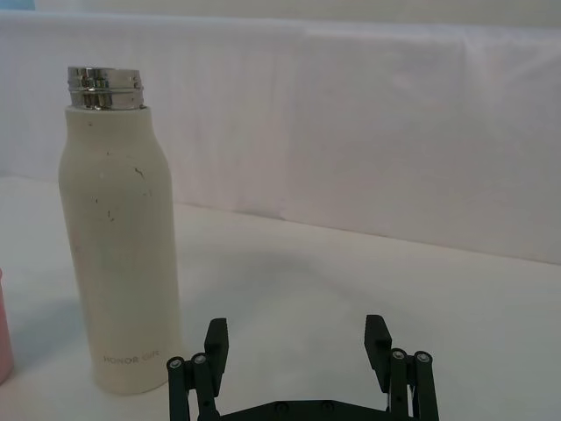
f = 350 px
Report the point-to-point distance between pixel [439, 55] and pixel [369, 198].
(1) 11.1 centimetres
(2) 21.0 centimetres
2
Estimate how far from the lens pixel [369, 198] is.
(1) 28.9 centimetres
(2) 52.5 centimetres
2
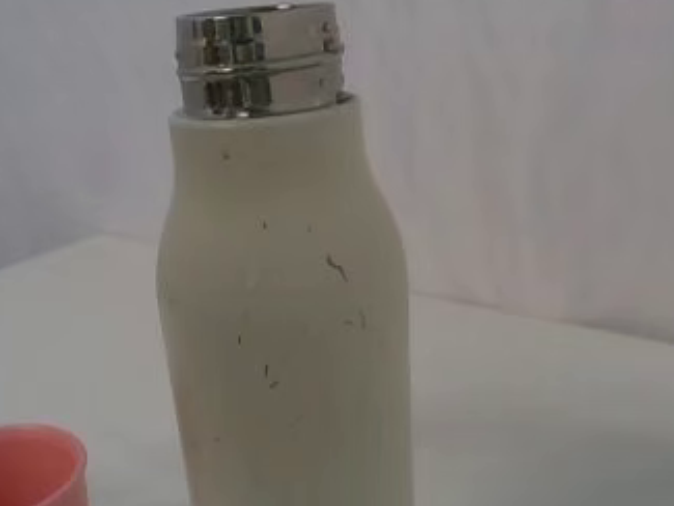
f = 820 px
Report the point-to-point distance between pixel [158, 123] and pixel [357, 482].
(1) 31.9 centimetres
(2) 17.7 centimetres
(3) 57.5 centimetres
3
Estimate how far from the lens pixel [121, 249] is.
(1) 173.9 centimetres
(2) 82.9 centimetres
2
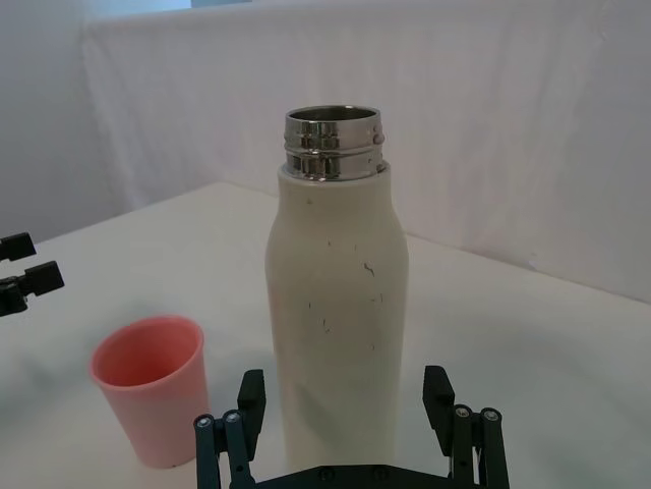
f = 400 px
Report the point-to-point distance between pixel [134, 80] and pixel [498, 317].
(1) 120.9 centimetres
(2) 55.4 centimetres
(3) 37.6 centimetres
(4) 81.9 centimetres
4
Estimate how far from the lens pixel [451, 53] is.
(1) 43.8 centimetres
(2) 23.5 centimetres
1
